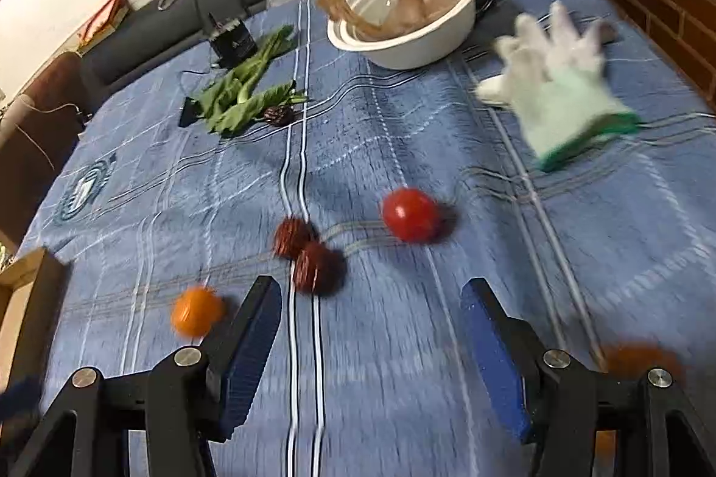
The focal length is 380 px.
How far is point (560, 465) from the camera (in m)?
0.043
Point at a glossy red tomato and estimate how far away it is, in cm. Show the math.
Pixel: (410, 212)
Edges: (382, 215), (440, 215)
Apparent span = 440 - 382 = 58 px
True span: about 3.1 cm
Distance from the camera = focal length * true span / apparent span = 380 * 3.1 / 58 = 20.3 cm
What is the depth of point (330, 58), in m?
0.385
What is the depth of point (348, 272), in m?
0.206
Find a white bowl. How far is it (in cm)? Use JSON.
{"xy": [413, 50], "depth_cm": 28.4}
